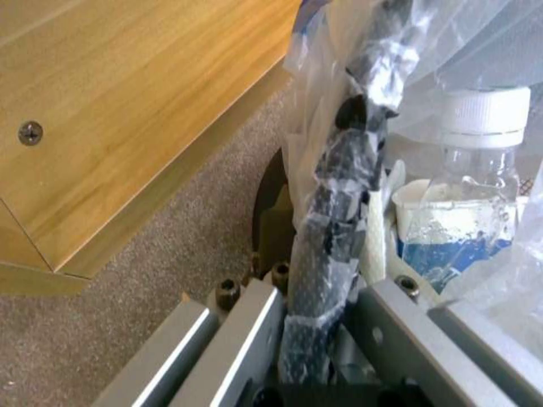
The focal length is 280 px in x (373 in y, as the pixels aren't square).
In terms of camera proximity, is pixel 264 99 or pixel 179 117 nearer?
pixel 179 117

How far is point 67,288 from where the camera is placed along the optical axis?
0.235m

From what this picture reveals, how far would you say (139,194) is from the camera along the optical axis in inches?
8.67

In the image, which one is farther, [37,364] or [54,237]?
[37,364]

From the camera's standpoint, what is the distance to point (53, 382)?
9.90 inches

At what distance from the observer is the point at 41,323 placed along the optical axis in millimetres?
256

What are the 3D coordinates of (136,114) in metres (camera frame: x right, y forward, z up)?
(-0.109, 0.226, 0.055)

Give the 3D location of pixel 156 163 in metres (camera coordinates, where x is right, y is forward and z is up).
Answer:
(-0.091, 0.224, 0.024)

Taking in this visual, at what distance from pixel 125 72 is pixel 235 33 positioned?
104mm

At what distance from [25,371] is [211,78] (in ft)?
0.855

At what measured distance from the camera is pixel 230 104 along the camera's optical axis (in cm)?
25.4

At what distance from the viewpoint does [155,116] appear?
231mm

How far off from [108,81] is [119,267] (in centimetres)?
14.1

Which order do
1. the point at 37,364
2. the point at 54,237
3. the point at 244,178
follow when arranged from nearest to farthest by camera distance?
the point at 54,237
the point at 37,364
the point at 244,178

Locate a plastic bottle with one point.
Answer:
(481, 169)

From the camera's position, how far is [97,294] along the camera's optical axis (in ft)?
0.903

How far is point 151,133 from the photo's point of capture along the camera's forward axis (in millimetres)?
227

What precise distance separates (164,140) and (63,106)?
0.075 metres
